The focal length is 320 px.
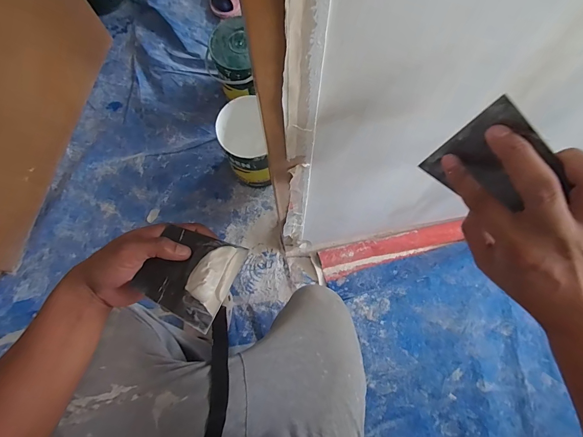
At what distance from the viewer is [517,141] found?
21.6 cm

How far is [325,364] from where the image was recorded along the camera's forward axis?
53.3 centimetres

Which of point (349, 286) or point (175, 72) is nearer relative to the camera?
point (349, 286)

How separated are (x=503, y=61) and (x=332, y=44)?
144 mm

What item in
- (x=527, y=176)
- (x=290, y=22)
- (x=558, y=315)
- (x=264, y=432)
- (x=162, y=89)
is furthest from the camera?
(x=162, y=89)

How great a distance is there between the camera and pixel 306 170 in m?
0.378

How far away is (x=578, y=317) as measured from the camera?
9.82 inches

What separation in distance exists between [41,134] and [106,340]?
891 millimetres

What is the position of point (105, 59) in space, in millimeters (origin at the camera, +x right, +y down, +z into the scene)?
(-618, -528, 1069)

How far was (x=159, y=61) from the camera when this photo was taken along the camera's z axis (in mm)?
1037

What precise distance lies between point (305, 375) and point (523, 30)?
1.649 ft

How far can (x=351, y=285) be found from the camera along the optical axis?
0.870 metres

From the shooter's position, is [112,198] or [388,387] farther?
[112,198]

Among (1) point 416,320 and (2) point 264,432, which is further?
(1) point 416,320

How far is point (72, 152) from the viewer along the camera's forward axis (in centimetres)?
99.1

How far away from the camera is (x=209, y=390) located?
45.5 centimetres

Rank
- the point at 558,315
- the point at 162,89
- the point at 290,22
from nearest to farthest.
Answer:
the point at 290,22, the point at 558,315, the point at 162,89

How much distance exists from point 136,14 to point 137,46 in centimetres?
14.7

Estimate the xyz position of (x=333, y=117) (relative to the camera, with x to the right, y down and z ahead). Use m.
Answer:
(0.037, -0.087, 0.279)

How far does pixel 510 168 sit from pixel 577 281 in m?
0.101

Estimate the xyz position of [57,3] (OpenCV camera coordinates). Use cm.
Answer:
(-63.1, -57.9, 86.9)

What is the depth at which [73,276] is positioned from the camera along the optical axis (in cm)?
34.9

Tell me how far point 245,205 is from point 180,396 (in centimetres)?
57.9
